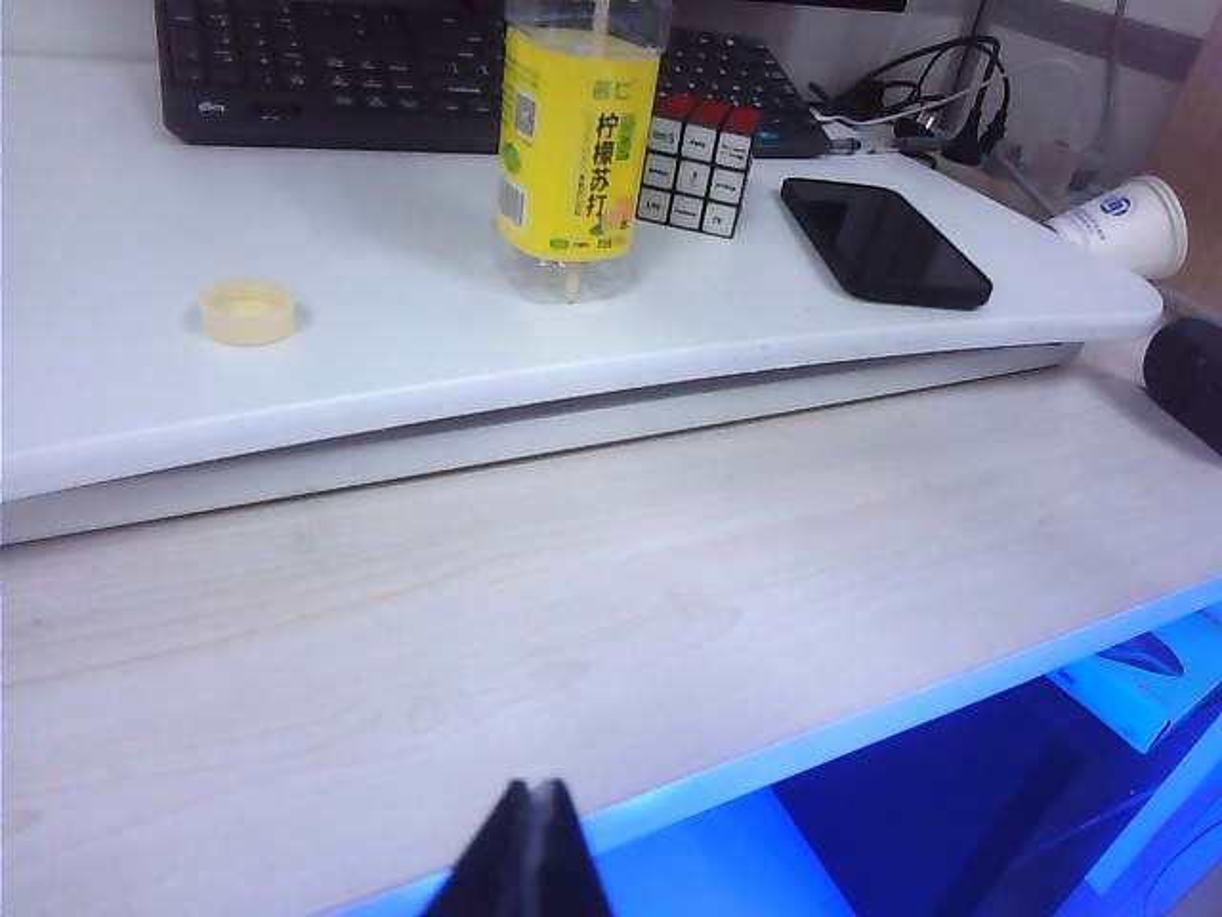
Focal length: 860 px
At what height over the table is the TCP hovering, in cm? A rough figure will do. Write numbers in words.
ten centimetres
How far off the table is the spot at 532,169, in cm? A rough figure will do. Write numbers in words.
six centimetres
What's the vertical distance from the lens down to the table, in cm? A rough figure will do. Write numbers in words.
eighteen centimetres
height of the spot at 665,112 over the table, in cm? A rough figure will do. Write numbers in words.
six centimetres
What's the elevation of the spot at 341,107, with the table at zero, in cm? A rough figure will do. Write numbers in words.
two centimetres
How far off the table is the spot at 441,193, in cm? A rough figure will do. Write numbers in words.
zero centimetres
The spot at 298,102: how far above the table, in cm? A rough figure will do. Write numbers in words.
two centimetres
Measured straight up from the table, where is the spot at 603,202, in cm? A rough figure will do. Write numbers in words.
five centimetres
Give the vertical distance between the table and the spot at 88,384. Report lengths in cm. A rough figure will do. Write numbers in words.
zero centimetres
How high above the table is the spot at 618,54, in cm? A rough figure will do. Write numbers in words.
eleven centimetres
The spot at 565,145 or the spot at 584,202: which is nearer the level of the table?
the spot at 584,202
